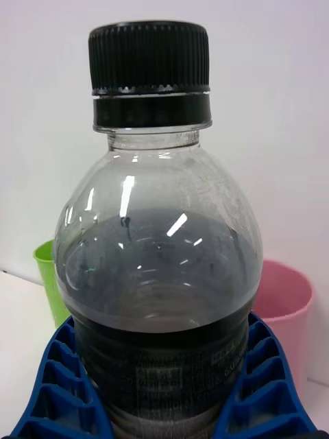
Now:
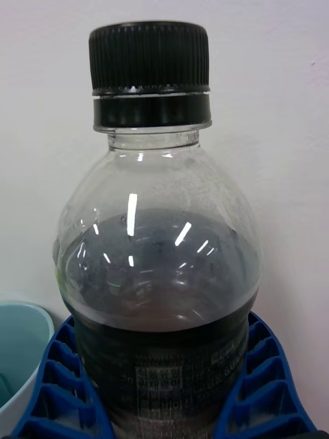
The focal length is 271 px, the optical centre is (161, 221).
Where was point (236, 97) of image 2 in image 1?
[287, 124]
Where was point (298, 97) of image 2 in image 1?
[317, 124]
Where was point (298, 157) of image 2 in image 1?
[317, 152]
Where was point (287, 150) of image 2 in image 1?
[312, 149]
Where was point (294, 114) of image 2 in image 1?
[315, 132]
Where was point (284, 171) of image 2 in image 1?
[310, 158]
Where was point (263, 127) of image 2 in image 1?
[300, 138]
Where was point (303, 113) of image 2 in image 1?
[319, 132]
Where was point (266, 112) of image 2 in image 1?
[302, 131]
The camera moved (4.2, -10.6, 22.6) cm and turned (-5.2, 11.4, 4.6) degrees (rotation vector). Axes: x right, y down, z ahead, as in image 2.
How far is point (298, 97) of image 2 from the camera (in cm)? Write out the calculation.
Same point in image 1: (317, 124)
Lens distortion: small
With the camera's turn undone = (317, 124) rotated by (5.2, -11.4, -4.6) degrees = (248, 95)
Disparity in x = 248 − 298 = -50 px
Pixels from centre = 248 − 161 = 87 px
Depth = (focal length × move right − pixels from centre × move ahead) ÷ disparity = (271 × 4.2 − 87 × 22.6) ÷ (-50) = (1138.2 − 1966.2) ÷ (-50) = -828 ÷ (-50) = 16.6 cm
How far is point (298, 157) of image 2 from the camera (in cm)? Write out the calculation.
Same point in image 1: (317, 152)
Lens distortion: small
With the camera's turn undone = (317, 152) rotated by (5.2, -11.4, -4.6) degrees = (249, 123)
Disparity in x = 249 − 298 = -49 px
Pixels from centre = 249 − 161 = 88 px
Depth = (focal length × move right − pixels from centre × move ahead) ÷ disparity = (271 × 4.2 − 88 × 22.6) ÷ (-49) = (1138.2 − 1988.8) ÷ (-49) = -850.6 ÷ (-49) = 17.4 cm
